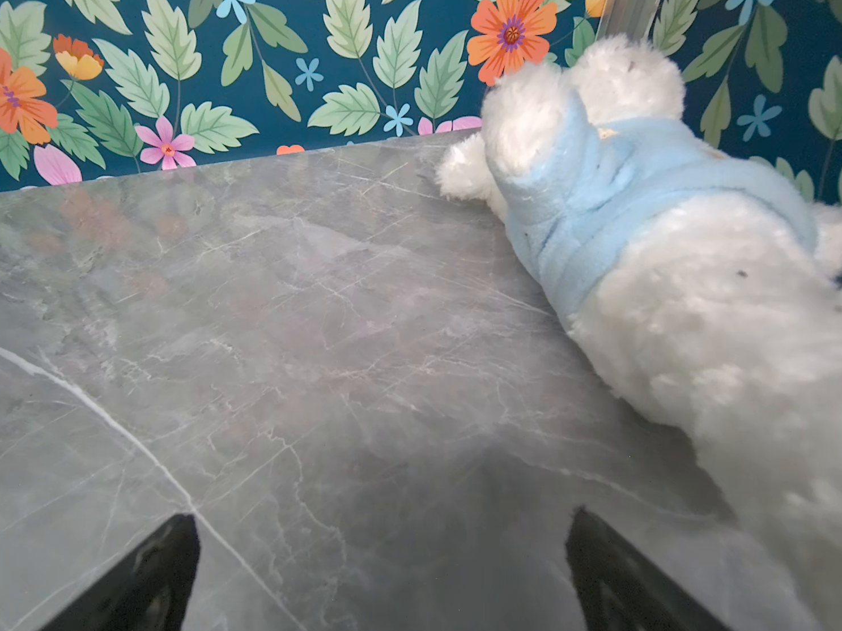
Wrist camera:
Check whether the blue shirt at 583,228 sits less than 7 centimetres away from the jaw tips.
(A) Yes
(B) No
B

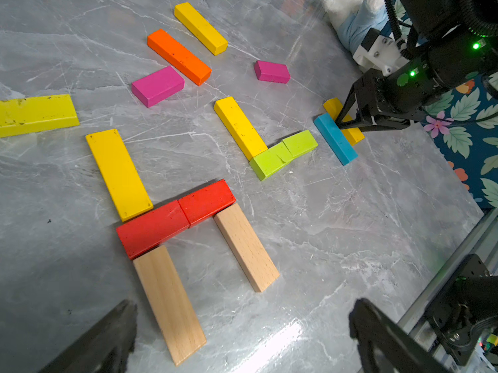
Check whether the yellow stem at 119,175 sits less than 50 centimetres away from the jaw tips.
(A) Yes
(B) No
A

